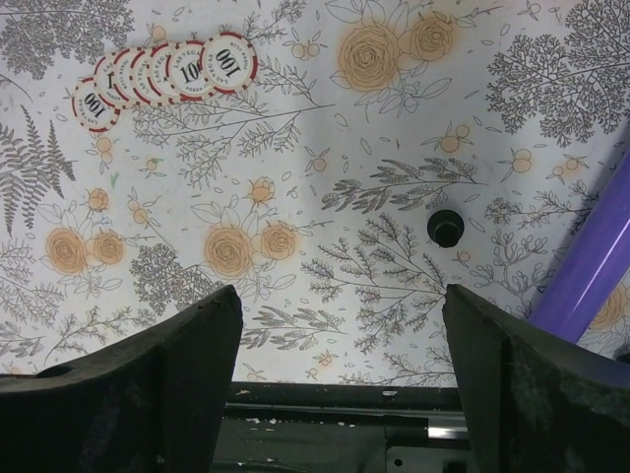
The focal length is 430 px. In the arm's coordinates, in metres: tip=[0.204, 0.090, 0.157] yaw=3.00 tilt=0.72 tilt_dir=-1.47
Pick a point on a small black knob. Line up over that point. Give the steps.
Small black knob: pixel (446, 226)
Going straight down, the gripper lands at: (389, 228)
Gap right in the picture ≈ 0.039 m
Gap up in the picture ≈ 0.004 m
Picture right, in the arm's axes = (cos(yaw), sin(yaw)) = (cos(3.00), sin(3.00)) = (-0.990, 0.141)
Picture up, in the arm's axes = (-sin(yaw), cos(yaw)) = (-0.141, -0.990)
Move = gap right · picture right + gap up · picture up = 0.039 · (-0.990, 0.141) + 0.004 · (-0.141, -0.990) = (-0.039, 0.002) m
New position = tip + move = (0.204, 0.090) + (-0.039, 0.002) = (0.165, 0.092) m
Length of the move = √((-0.039)² + 0.002²) = 0.039 m
Lined up to begin with (within 0.02 m)? 0.039 ≥ 0.02, so no
